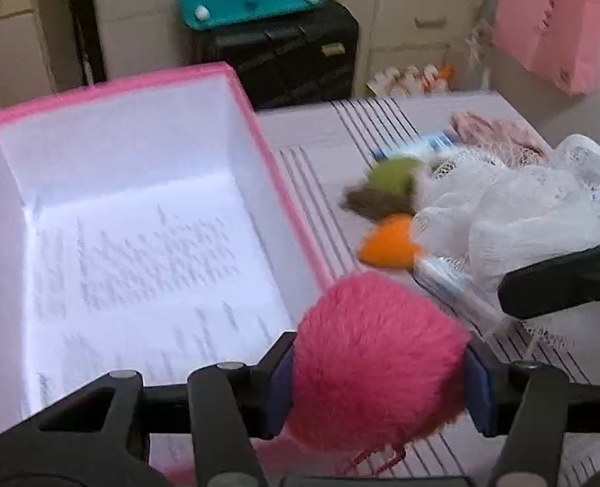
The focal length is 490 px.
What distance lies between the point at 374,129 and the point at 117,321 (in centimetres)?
31.4

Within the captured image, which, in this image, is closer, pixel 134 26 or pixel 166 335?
pixel 166 335

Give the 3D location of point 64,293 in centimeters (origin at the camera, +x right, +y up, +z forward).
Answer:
(-18.2, -3.9, 34.7)

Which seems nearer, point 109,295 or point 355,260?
point 109,295

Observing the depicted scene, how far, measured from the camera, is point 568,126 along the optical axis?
1014 millimetres

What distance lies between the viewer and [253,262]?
0.372 m

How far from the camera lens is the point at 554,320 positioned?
0.498ft

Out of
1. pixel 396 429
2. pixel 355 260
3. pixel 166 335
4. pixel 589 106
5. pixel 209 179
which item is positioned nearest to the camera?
pixel 396 429

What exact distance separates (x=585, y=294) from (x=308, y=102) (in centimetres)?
97.0

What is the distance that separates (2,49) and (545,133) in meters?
1.399

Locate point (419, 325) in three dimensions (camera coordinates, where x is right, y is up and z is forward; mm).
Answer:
(35, -24, 140)

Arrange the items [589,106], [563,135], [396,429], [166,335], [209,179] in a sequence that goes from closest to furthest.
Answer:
[396,429] → [166,335] → [209,179] → [589,106] → [563,135]

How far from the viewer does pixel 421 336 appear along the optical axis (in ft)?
0.451

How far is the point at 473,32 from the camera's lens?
1.223 meters

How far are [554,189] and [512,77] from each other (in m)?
1.187

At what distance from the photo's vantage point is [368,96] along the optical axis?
53.20 inches

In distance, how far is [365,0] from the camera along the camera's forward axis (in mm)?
1130

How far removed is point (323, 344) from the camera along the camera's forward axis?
0.143m

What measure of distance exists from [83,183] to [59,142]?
4.8 cm

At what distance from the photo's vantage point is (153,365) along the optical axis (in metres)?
0.314

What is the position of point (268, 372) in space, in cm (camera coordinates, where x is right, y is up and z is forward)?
(-0.9, -3.3, 12.2)

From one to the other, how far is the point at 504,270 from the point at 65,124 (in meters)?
0.336

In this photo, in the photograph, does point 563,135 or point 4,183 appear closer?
point 4,183
